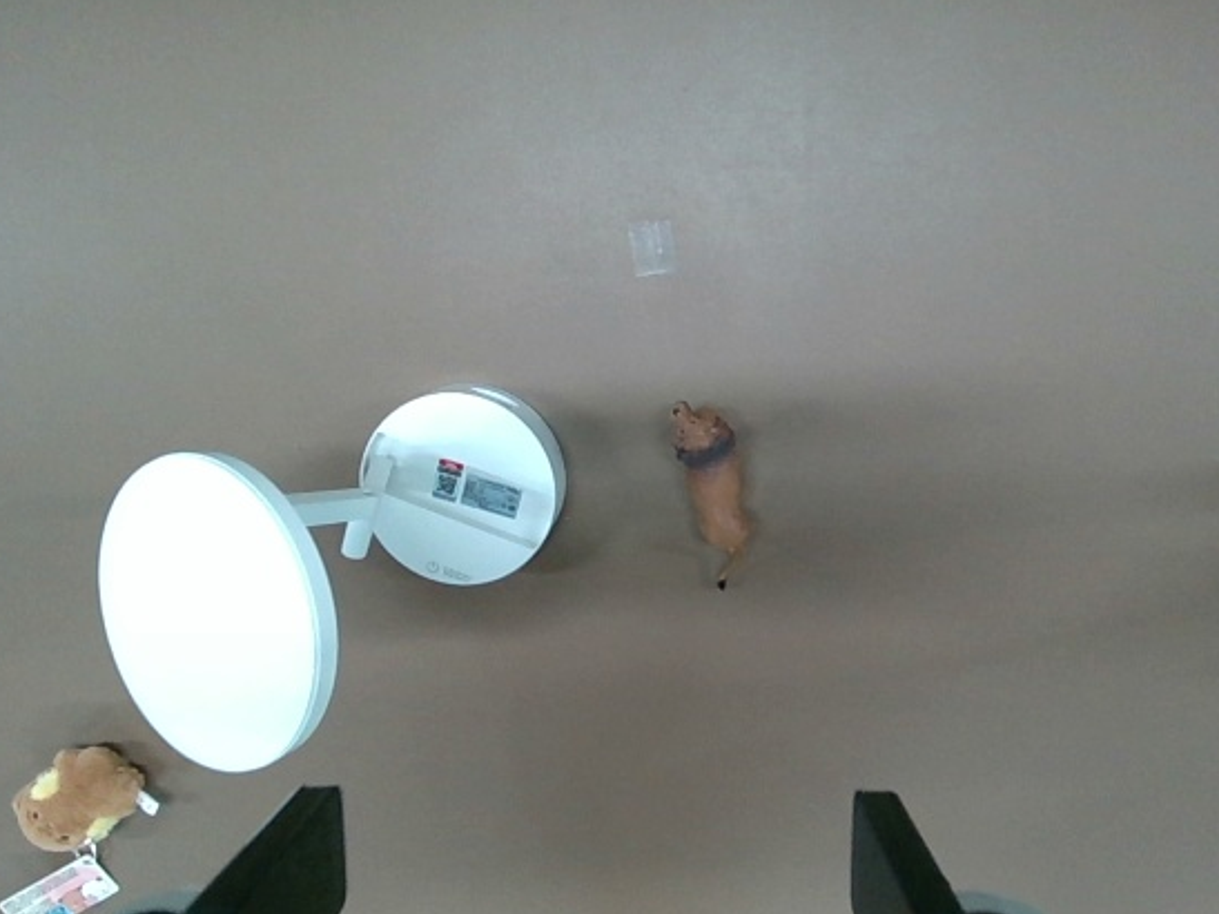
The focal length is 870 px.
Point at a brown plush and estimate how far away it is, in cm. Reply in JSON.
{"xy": [81, 796], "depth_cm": 58.0}
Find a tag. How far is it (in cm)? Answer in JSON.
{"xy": [81, 883], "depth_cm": 62.8}
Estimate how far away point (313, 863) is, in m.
0.138
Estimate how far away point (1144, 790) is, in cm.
56.3
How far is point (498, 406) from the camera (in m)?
0.490
